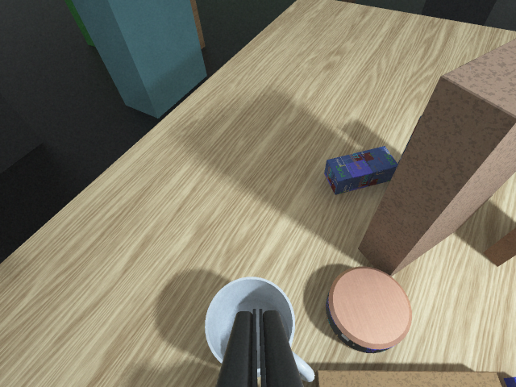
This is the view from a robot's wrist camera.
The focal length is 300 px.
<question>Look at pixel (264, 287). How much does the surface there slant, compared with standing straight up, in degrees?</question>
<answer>1 deg</answer>
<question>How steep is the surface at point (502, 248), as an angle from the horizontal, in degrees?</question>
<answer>90 deg</answer>
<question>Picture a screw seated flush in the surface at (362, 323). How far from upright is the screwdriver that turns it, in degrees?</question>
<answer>0 deg</answer>
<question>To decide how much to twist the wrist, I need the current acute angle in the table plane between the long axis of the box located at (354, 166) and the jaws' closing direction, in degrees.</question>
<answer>13 deg</answer>
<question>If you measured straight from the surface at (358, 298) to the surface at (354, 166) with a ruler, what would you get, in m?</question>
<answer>0.19 metres</answer>
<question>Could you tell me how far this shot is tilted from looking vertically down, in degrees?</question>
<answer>36 deg</answer>
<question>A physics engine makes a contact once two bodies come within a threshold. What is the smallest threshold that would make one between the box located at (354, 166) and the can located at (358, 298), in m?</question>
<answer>0.12 metres</answer>
